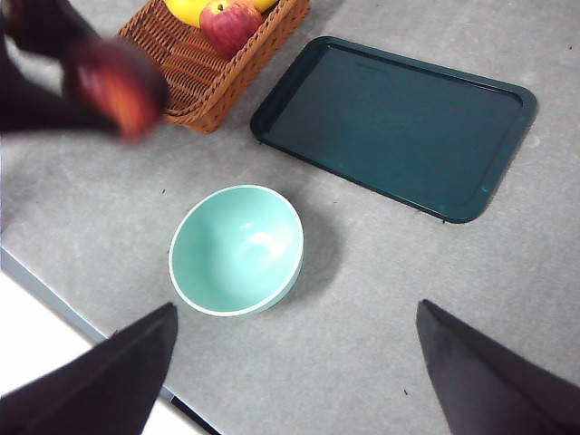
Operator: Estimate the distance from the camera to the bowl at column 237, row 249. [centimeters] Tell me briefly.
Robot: 40.8 centimetres from the camera.
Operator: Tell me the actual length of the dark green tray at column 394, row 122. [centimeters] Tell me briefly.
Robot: Maybe 27.4 centimetres.
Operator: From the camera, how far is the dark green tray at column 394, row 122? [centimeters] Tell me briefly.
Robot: 43.2 centimetres or so.
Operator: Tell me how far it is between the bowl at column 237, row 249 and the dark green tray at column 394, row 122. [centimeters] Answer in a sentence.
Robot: It comes to 21.1 centimetres.
